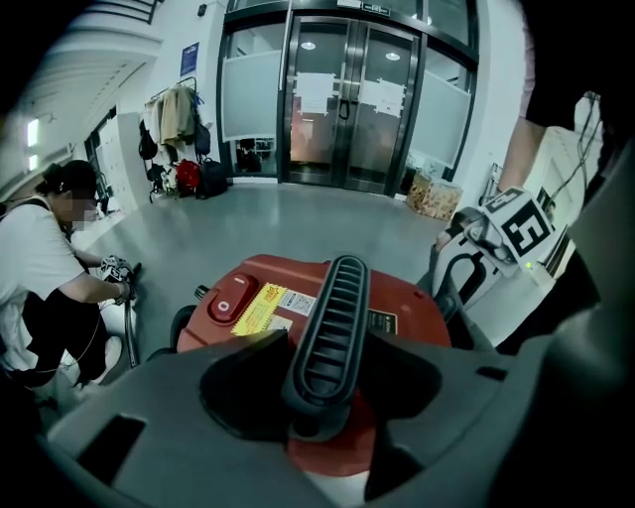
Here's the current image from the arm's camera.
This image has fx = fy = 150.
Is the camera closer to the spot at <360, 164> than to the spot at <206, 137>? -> Nope
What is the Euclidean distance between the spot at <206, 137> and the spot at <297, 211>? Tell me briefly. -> Close to 1.52 metres.
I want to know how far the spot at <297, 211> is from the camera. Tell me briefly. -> Looks like 1.36 metres.
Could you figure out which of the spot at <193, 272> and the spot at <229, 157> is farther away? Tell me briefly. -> The spot at <229, 157> is farther.
